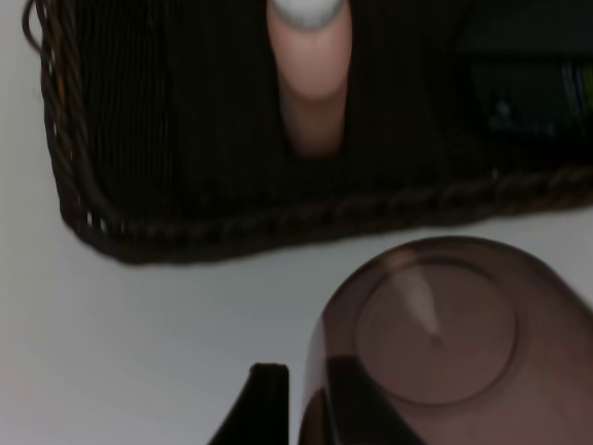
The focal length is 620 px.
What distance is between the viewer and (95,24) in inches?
10.49

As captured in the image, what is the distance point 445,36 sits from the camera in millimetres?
350

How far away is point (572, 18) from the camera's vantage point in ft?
0.806

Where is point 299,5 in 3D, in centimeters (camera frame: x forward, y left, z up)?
(22.2, -0.1, 7.6)

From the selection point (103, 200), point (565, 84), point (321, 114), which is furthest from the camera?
point (321, 114)

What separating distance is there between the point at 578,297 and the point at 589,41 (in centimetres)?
13.3

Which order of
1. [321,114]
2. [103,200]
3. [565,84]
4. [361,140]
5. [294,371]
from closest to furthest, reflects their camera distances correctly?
1. [103,200]
2. [565,84]
3. [321,114]
4. [294,371]
5. [361,140]

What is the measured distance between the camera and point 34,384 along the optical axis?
1.000 ft

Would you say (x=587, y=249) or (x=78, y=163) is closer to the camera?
(x=78, y=163)

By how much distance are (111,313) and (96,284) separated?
0.017m

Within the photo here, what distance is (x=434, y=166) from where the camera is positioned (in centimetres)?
33.4

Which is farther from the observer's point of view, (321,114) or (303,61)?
(321,114)

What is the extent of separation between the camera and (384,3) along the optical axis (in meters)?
0.352

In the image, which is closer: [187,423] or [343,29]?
[343,29]

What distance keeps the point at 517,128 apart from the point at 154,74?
18.3 centimetres

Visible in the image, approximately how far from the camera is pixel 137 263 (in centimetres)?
22.8

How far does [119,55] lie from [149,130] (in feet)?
0.128

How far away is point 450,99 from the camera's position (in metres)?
0.342

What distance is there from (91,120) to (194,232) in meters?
0.065

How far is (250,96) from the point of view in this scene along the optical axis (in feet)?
1.119

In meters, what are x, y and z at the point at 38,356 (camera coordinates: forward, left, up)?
(0.308, 0.127, -0.066)

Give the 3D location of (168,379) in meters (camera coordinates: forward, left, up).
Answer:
(0.309, 0.063, -0.078)

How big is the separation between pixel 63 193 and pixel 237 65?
0.146 meters
